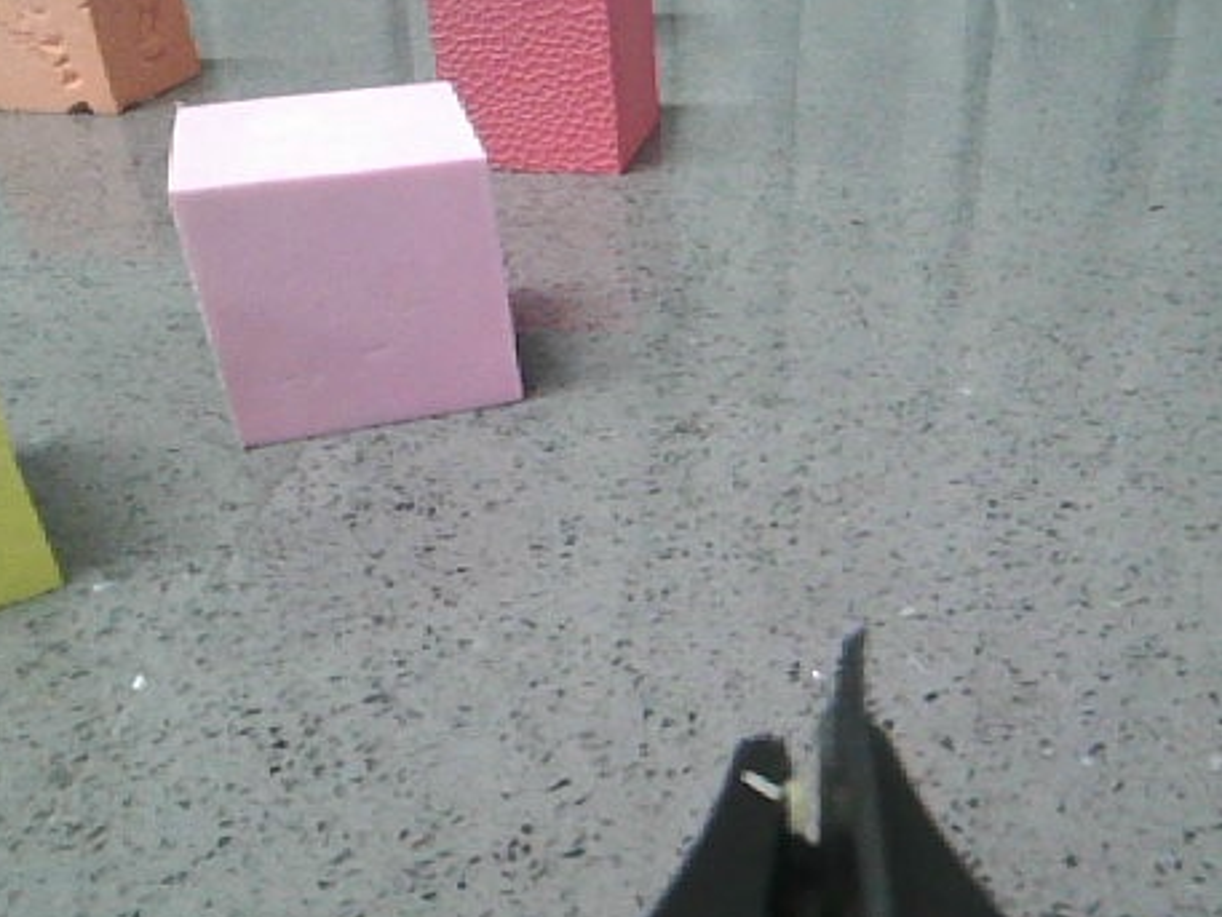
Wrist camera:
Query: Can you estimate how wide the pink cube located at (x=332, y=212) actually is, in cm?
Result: The real-world width of the pink cube located at (x=332, y=212) is close to 6.1 centimetres.
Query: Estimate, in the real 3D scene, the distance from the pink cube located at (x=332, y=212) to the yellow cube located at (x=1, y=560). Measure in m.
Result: The 3D distance between the pink cube located at (x=332, y=212) and the yellow cube located at (x=1, y=560) comes to 0.091 metres.
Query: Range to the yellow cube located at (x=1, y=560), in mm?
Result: Looking through the camera, the yellow cube located at (x=1, y=560) is about 241 millimetres away.
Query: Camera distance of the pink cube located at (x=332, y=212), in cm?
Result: From the viewpoint of this photo, the pink cube located at (x=332, y=212) is 27.3 centimetres away.
